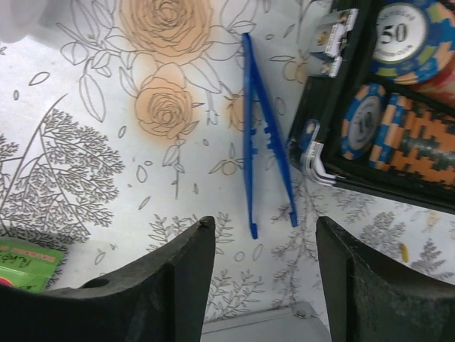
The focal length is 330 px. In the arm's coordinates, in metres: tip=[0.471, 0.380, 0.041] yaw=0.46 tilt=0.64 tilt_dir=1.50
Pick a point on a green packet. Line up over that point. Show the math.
Green packet: at (4, 260)
Where the gripper would land: (244, 198)
Offset right in the image ≈ -0.107 m
Offset up in the image ≈ -0.005 m
Image right, in the arm's axes = (cos(yaw), sin(yaw)) = (cos(0.46), sin(0.46)) = (0.896, 0.444)
Image up, in the arm's axes = (-sin(yaw), cos(yaw)) = (-0.444, 0.896)
Move = offset right · image right + offset up · image up = -0.107 · (0.896, 0.444) + (-0.005) · (-0.444, 0.896) = (-0.094, -0.052) m
New position = tip + move = (0.471, 0.380) + (-0.094, -0.052) = (0.377, 0.328) m
Distance to move = √((-0.094)² + (-0.052)²) = 0.107 m
Already lined up (within 0.02 m)? 0.107 ≥ 0.02, so no
